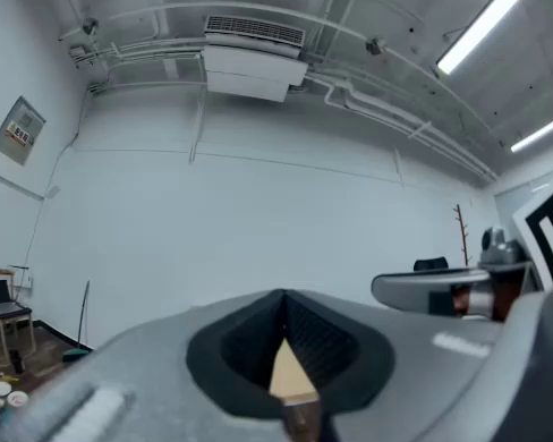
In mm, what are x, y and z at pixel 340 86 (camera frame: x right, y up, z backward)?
(673, 1382, -1410)

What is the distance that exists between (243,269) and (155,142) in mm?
1542

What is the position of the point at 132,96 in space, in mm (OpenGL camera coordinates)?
(-1841, 1536, -1443)

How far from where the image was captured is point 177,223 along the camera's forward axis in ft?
4.436

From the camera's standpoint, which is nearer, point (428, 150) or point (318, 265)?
point (318, 265)

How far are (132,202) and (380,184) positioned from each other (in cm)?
273.3

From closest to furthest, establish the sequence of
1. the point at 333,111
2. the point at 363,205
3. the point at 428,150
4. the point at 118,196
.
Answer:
the point at 118,196 → the point at 363,205 → the point at 333,111 → the point at 428,150

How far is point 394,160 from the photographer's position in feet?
6.979

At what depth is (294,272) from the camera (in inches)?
58.22

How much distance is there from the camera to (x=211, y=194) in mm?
1473

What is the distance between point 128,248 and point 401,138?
3922 mm

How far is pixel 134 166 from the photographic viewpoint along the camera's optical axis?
1.344 meters

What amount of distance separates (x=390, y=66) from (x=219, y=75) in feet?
6.492

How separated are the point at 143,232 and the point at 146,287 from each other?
462mm

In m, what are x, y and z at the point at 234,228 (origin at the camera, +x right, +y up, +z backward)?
(-0.366, -0.066, -1.454)

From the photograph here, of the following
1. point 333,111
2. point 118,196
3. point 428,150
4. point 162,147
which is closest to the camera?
point 118,196

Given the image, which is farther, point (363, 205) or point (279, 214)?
point (363, 205)

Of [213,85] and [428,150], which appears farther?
[428,150]

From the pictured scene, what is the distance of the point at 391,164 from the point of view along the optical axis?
2.085 m

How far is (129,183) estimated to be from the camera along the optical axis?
130.6 centimetres

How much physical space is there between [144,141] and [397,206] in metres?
3.042

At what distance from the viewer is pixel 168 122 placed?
150.1cm

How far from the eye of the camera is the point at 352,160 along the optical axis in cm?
192.8
